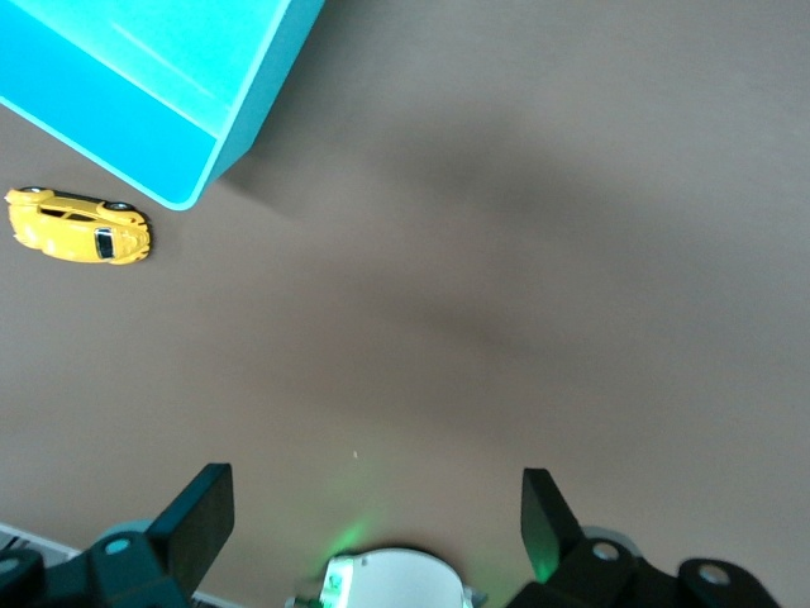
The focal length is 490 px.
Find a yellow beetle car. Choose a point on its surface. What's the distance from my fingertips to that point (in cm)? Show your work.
Where the fingertips would meet: at (378, 494), depth ≈ 16.4 cm
Yellow beetle car: at (79, 227), depth ≈ 36.3 cm
Forward = object depth - fingertip depth = 36.3 - 16.4 = 19.9 cm
Right of the fingertips ≈ -23.6 cm
Down from the fingertips ≈ -12.3 cm
Straight-line distance = √(forward² + right² + down²) = √(19.9² + (-23.6)² + (-12.3)²) = 33.2 cm
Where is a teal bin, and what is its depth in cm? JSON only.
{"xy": [152, 76], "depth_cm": 33.4}
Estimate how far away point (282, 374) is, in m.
0.451
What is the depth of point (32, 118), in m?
0.258
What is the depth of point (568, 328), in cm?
40.4
